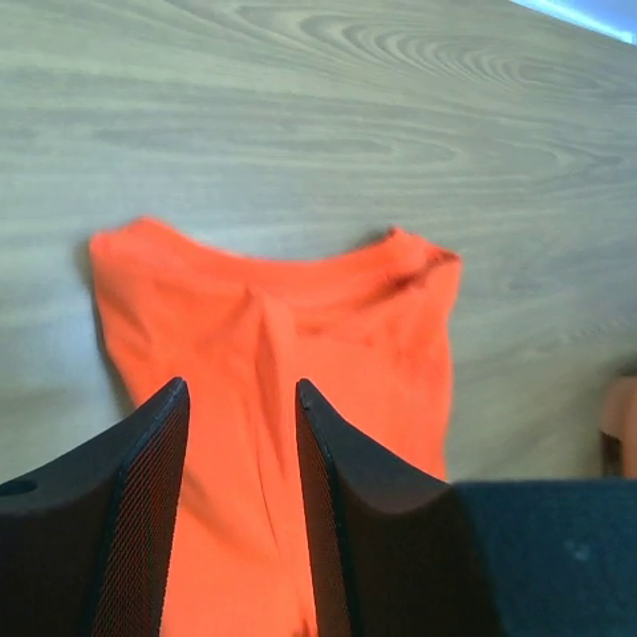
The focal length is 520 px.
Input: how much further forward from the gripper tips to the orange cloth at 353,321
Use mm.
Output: 126 mm
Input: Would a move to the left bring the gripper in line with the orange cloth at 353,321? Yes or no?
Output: no
